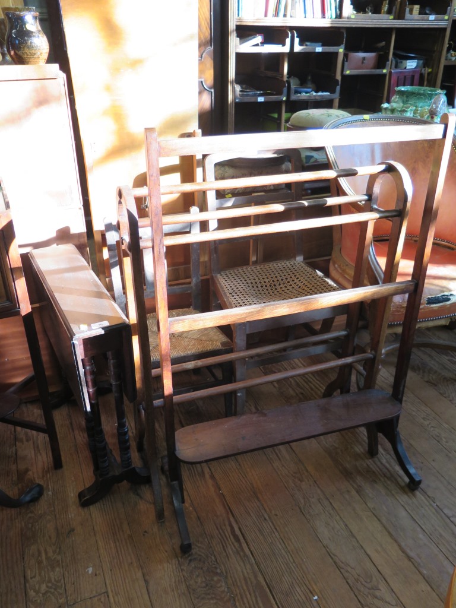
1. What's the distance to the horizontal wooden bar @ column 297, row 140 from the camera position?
It's 169 cm away.
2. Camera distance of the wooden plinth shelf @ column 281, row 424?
Looks like 198 cm.
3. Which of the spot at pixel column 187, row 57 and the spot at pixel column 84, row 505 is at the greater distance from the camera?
Probably the spot at pixel column 187, row 57.
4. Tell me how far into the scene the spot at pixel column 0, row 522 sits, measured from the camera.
Looks like 198 cm.
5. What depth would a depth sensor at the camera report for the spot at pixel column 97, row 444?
Close to 195 cm.
